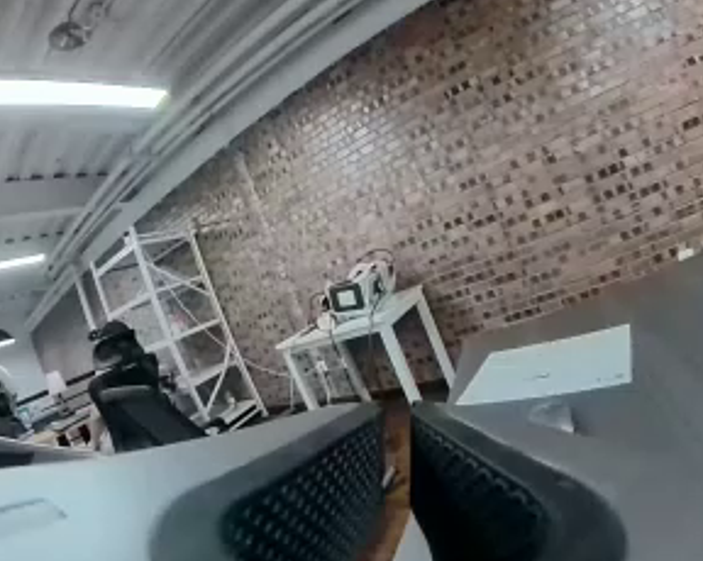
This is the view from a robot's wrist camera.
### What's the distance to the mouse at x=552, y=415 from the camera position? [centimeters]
49 cm

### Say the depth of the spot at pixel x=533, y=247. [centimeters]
191 cm

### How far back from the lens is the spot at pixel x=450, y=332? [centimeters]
232 cm

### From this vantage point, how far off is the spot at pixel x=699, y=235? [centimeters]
141 cm

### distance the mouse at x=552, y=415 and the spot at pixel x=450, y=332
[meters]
1.87 m

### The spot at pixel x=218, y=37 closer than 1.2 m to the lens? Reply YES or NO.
NO

